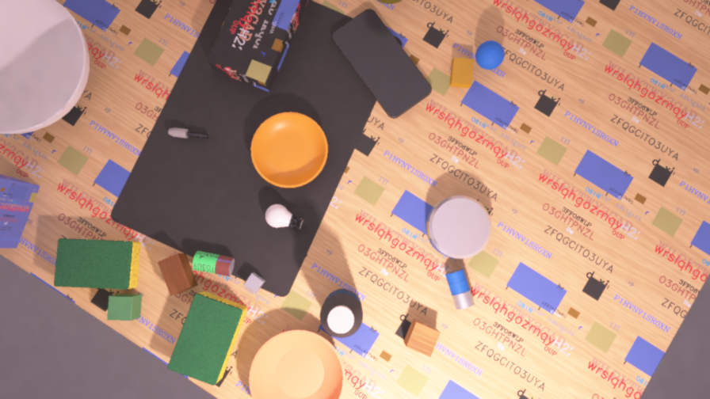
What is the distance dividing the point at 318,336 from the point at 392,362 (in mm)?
114

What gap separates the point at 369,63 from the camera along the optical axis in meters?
0.725

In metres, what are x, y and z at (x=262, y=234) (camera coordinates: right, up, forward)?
(-0.129, -0.049, 0.708)

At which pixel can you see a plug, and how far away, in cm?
[185, 133], 71.0 cm

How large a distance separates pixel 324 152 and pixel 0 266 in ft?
4.335

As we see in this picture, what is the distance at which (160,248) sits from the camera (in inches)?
27.80

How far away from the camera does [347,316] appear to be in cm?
58.0

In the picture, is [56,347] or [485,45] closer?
[485,45]

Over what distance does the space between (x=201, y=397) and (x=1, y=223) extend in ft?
3.211

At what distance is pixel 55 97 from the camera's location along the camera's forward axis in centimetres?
72.1

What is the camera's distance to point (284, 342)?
0.679 metres

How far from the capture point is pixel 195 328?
0.659 m

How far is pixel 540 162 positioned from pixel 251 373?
489mm

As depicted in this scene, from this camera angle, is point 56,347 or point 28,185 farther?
point 56,347

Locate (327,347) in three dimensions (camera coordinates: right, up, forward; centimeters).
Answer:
(-3.6, -19.5, 67.0)

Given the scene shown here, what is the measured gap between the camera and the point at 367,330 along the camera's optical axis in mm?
697

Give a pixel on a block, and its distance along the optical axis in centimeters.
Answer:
[177,273], 67.1 centimeters

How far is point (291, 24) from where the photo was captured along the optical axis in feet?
2.302

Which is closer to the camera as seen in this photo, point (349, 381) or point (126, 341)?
point (349, 381)
